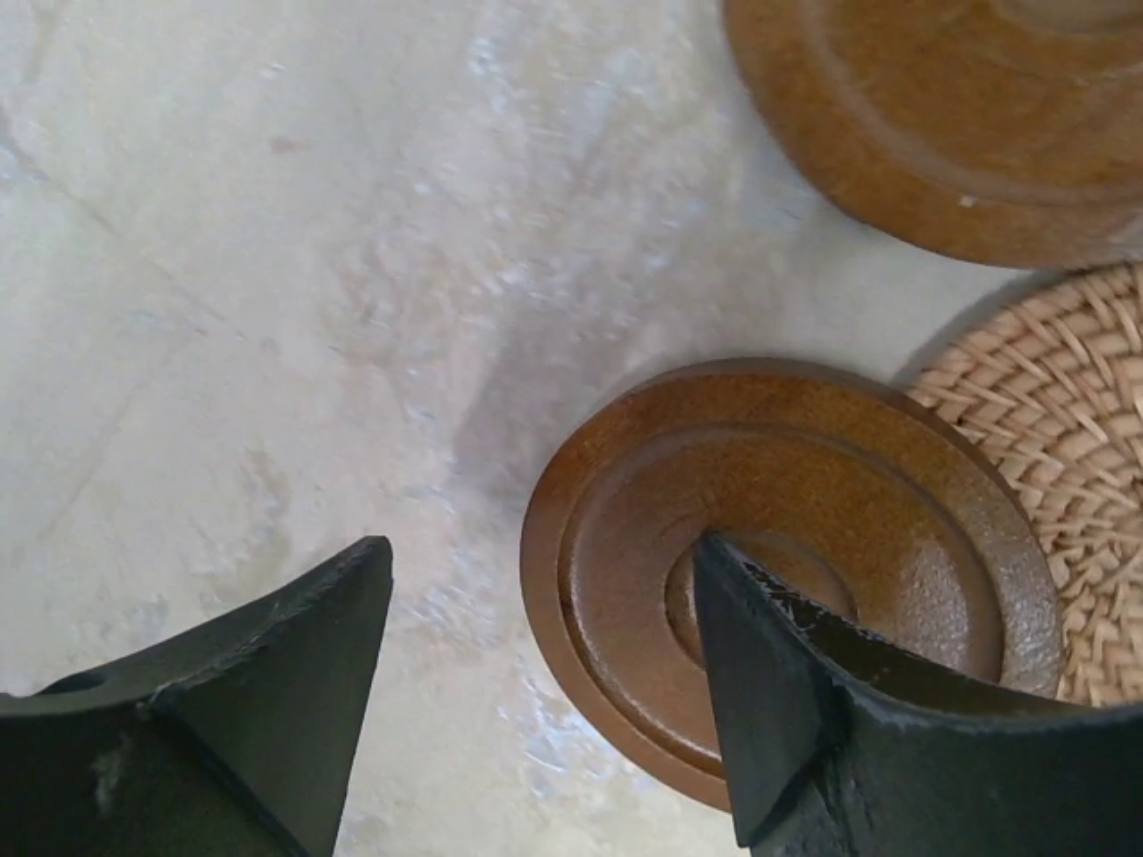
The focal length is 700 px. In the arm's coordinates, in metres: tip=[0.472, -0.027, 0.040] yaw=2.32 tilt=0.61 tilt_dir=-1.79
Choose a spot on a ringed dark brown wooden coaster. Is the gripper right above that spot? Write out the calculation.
Ringed dark brown wooden coaster: at (834, 481)
Spot straight below the gripper: (564, 525)
Gap right in the image ~ 0.057 m
Gap up in the image ~ 0.020 m
Image right, in the arm's axes = (cos(yaw), sin(yaw)) = (cos(2.32), sin(2.32)) = (-0.681, 0.732)
Image up, in the arm's axes = (-sin(yaw), cos(yaw)) = (-0.732, -0.681)
Move = gap right * image right + gap up * image up = 0.057 * (-0.681, 0.732) + 0.020 * (-0.732, -0.681) = (-0.053, 0.028) m
New position = tip + move = (0.472, -0.027) + (-0.053, 0.028) = (0.419, 0.001) m
Distance to move = sqrt((-0.053)**2 + 0.028**2) = 0.060 m
Lined up (within 0.02 m)? 0.060 >= 0.02, so no
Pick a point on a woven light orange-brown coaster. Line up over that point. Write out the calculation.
Woven light orange-brown coaster: at (1042, 384)
Spot straight below the gripper: (564, 525)
Gap right in the image ~ 0.089 m
Gap up in the image ~ 0.040 m
Image right, in the arm's axes = (cos(yaw), sin(yaw)) = (cos(2.32), sin(2.32)) = (-0.681, 0.732)
Image up, in the arm's axes = (-sin(yaw), cos(yaw)) = (-0.732, -0.681)
Move = gap right * image right + gap up * image up = 0.089 * (-0.681, 0.732) + 0.040 * (-0.732, -0.681) = (-0.090, 0.038) m
New position = tip + move = (0.472, -0.027) + (-0.090, 0.038) = (0.382, 0.011) m
Distance to move = sqrt((-0.090)**2 + 0.038**2) = 0.098 m
Lined up before the move (within 0.02 m)? 0.098 >= 0.02, so no
